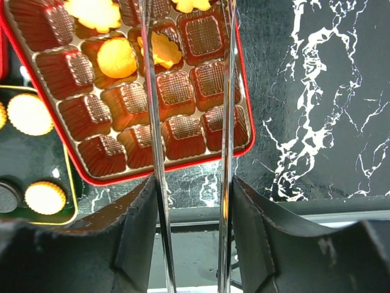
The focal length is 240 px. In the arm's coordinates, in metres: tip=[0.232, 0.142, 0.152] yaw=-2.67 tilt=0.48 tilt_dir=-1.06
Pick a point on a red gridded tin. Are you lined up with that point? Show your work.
Red gridded tin: pixel (73, 67)
Where the gripper would land: (198, 125)
Error right in the image ≈ -0.126 m
Error up in the image ≈ 0.062 m
Image right, in the arm's axes = (cos(yaw), sin(yaw)) = (cos(-2.67), sin(-2.67)) = (-0.891, -0.454)
Image up, in the arm's axes = (-sin(yaw), cos(yaw)) = (0.454, -0.891)
Move = error right × image right + error up × image up = -0.126 × (-0.891, -0.454) + 0.062 × (0.454, -0.891) = (0.140, 0.002) m
Goal = tip + move = (0.232, 0.142) + (0.140, 0.002) = (0.372, 0.144) m
Distance to move = √(0.140² + 0.002²) = 0.140 m
Lined up (within 0.02 m)? 0.140 ≥ 0.02, so no
